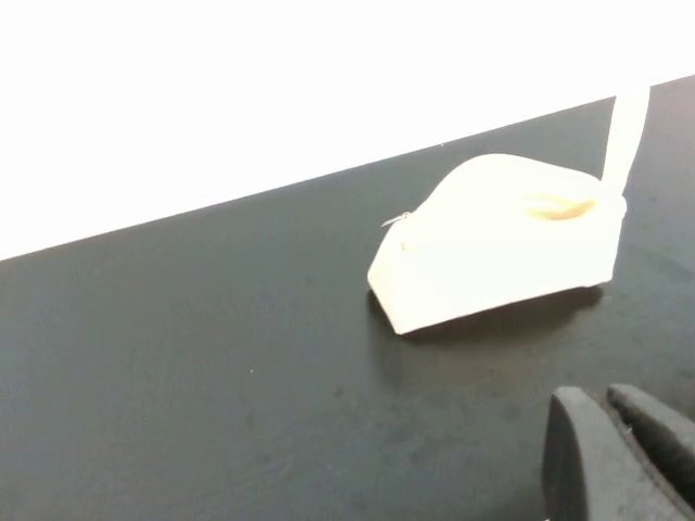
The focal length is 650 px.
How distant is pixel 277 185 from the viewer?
2.183ft

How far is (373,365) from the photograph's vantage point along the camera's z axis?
49.8 cm

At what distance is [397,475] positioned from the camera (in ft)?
1.423

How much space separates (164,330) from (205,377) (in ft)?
0.190

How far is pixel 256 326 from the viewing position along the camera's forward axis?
52.0 centimetres

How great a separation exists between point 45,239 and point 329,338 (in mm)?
270

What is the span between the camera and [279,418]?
46.1 centimetres

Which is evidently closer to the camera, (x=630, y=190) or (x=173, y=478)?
(x=173, y=478)

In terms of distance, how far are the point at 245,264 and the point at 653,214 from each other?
39.7cm

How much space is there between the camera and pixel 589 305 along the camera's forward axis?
55.1 centimetres

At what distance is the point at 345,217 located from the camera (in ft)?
2.031

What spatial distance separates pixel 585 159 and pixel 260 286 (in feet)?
1.299

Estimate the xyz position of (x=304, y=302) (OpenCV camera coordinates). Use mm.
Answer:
(-32, 27, 540)

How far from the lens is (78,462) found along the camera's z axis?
17.02 inches

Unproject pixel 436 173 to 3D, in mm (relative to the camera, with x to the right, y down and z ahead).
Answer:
(96, -100, 678)

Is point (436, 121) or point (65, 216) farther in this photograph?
point (436, 121)

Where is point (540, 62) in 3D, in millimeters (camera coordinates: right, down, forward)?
(229, -242, 770)

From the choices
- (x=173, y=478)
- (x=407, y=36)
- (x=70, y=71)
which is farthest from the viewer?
(x=407, y=36)

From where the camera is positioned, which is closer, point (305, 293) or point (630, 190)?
point (305, 293)

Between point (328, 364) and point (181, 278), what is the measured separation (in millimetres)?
152

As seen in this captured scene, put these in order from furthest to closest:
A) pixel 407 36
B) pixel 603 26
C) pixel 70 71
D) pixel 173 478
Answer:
pixel 603 26 > pixel 407 36 > pixel 70 71 > pixel 173 478

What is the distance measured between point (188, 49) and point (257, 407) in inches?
11.79

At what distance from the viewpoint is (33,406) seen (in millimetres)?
462
